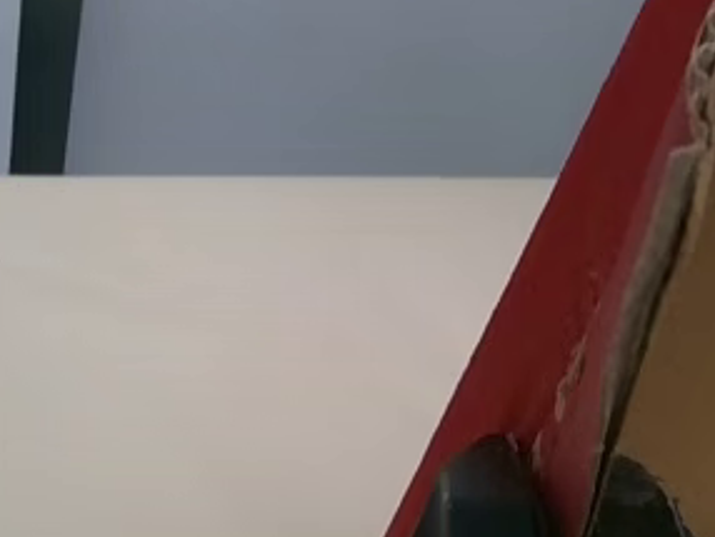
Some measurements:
The point at <458, 485> — depth in millimetres? A rough figure will do.
Answer:
about 73 mm
Which lies at a shorter distance from the camera: the point at <36, 143> or the point at <626, 503>?
Answer:
the point at <626, 503>
Between the point at <33, 21> and the point at <563, 465>, which is further from where the shot was taken?
Answer:
the point at <33, 21>
What's the distance from my viewpoint to the point at <663, 246> in millimetres? A rough figure will do.
Answer:
about 66 mm
